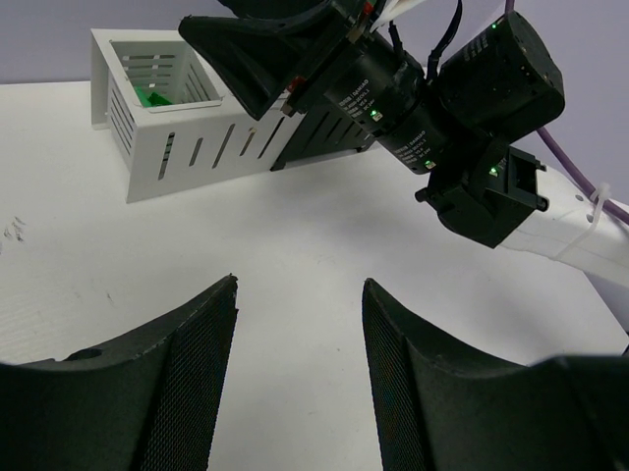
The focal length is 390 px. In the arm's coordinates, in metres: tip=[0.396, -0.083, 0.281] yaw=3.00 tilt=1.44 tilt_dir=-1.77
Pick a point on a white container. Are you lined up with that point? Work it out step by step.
White container: pixel (191, 142)
Going straight down, the gripper lands at: (185, 391)
Offset right in the picture ≈ -0.048 m
Offset up in the picture ≈ 0.208 m
Picture right, in the arm's axes = (cos(yaw), sin(yaw)) = (cos(3.00), sin(3.00)) = (-0.990, 0.141)
Picture up, in the arm's axes = (-sin(yaw), cos(yaw)) = (-0.141, -0.990)
Move = offset right * picture right + offset up * picture up = -0.048 * (-0.990, 0.141) + 0.208 * (-0.141, -0.990) = (0.018, -0.213) m
New position = tip + move = (0.396, -0.083) + (0.018, -0.213) = (0.414, -0.296) m
Length of the move = sqrt(0.018^2 + (-0.213)^2) = 0.214 m
Lined up (within 0.02 m)? 0.214 >= 0.02, so no
